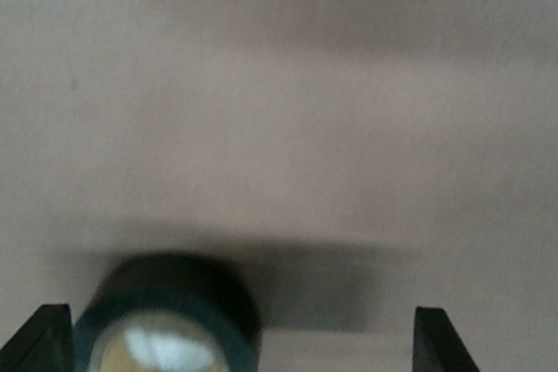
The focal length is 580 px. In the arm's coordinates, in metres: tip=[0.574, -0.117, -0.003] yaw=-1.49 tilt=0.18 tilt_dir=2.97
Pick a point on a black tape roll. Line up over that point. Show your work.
Black tape roll: pixel (164, 351)
Where the gripper would land: (242, 344)
Error right in the image ≈ -0.020 m
Error up in the image ≈ 0.007 m
Image right, in the arm's axes = (cos(yaw), sin(yaw)) = (cos(-1.49), sin(-1.49)) = (0.081, -0.997)
Image up, in the arm's axes = (-sin(yaw), cos(yaw)) = (0.997, 0.081)
Move = error right × image right + error up × image up = -0.020 × (0.081, -0.997) + 0.007 × (0.997, 0.081) = (0.005, 0.021) m
Goal = tip + move = (0.574, -0.117) + (0.005, 0.021) = (0.579, -0.096) m
Length of the move = √(0.005² + 0.021²) = 0.022 m
Lined up before moving (within 0.02 m)? 0.022 ≥ 0.02, so no
